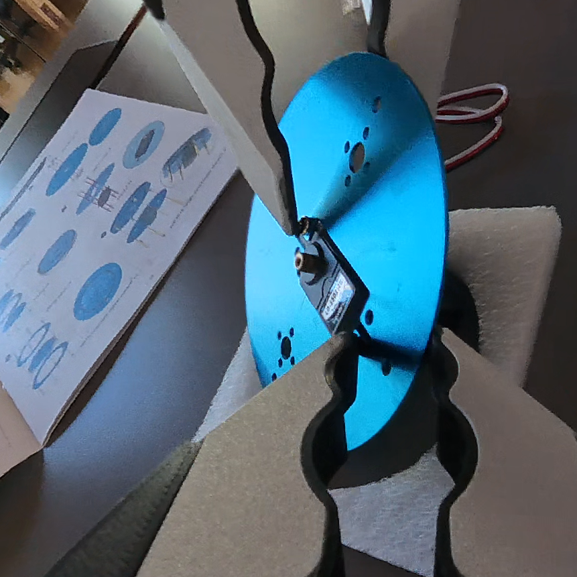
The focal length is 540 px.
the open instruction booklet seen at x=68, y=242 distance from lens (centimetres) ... 41.5
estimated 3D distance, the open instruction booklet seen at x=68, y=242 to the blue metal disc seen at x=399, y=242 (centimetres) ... 32.1
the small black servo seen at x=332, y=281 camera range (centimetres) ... 16.5
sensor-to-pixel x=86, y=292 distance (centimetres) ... 36.1
